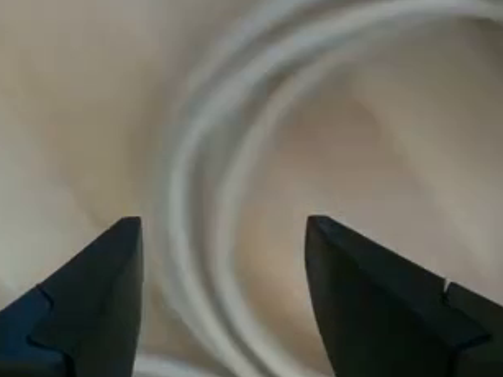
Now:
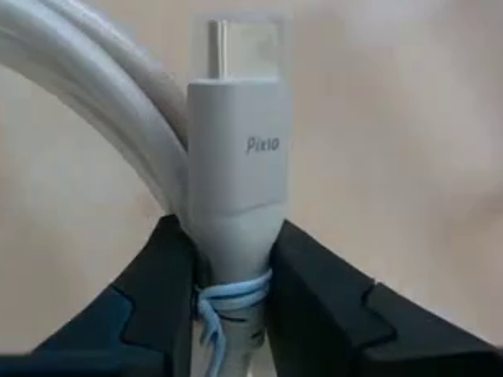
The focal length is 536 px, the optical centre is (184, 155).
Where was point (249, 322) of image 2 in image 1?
moved
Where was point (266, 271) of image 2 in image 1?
on the gripper
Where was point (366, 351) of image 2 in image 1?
on the gripper
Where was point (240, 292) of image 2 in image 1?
moved
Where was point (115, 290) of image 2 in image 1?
on the gripper
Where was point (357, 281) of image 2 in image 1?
on the gripper
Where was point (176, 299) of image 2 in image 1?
on the gripper
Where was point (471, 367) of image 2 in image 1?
on the gripper
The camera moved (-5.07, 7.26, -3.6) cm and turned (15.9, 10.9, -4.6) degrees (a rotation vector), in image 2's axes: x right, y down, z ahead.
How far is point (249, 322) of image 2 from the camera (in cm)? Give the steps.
Match in image 1: it moved, so can't triangulate
Estimated depth ≈ 8.9 cm
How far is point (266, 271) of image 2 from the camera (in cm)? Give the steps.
Match in image 1: it moves with the camera, so can't triangulate
Estimated depth ≈ 9.1 cm
